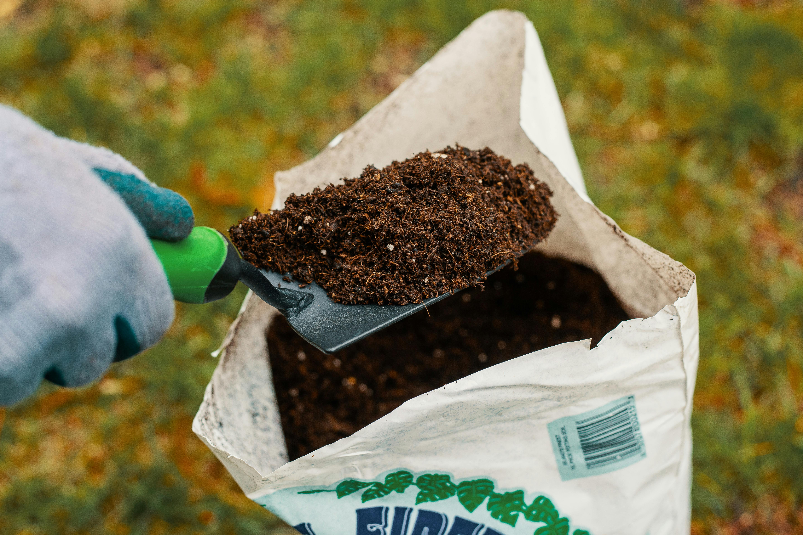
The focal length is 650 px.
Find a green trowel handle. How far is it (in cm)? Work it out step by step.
Position in the image: (199, 265)
Edges: (153, 249), (238, 277)
Apparent size = √((238 - 153)² + (277 - 249)²) = 89 px
Physical size ≈ 4.3 cm
Distance from the camera = focal length · physical size / apparent size = 650 · 4.3 / 89 = 31.4 cm
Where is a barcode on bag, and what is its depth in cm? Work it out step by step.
Position in the image: (597, 439)
Edges: (555, 455), (638, 424)
Apparent size = √((638 - 555)² + (455 - 424)²) = 89 px
Physical size ≈ 4.8 cm
Distance from the camera = focal length · physical size / apparent size = 650 · 4.8 / 89 = 35.1 cm
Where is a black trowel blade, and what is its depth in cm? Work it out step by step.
Position in the image: (342, 318)
Edges: (287, 318), (446, 297)
Apparent size = √((446 - 287)² + (318 - 297)²) = 160 px
Physical size ≈ 8.6 cm
Distance from the camera = focal length · physical size / apparent size = 650 · 8.6 / 160 = 34.9 cm
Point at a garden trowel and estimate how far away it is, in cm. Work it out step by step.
Position in the image: (300, 309)
Edges: (153, 249), (382, 328)
Apparent size = √((382 - 153)² + (328 - 249)²) = 242 px
Physical size ≈ 12.8 cm
Distance from the camera = focal length · physical size / apparent size = 650 · 12.8 / 242 = 34.4 cm
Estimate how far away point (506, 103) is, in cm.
44.7
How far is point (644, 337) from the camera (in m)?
0.330
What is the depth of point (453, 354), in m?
0.458
